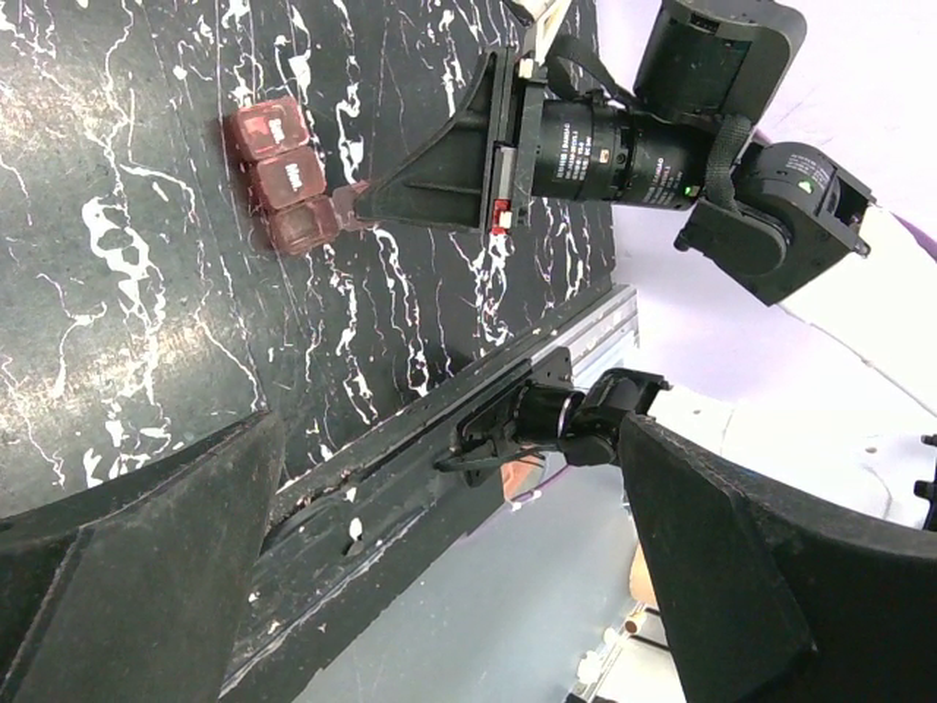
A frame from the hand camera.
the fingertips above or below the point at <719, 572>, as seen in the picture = above
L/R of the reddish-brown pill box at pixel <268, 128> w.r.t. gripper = left
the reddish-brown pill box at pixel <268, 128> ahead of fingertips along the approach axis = 22 cm
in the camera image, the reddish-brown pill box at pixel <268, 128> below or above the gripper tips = above
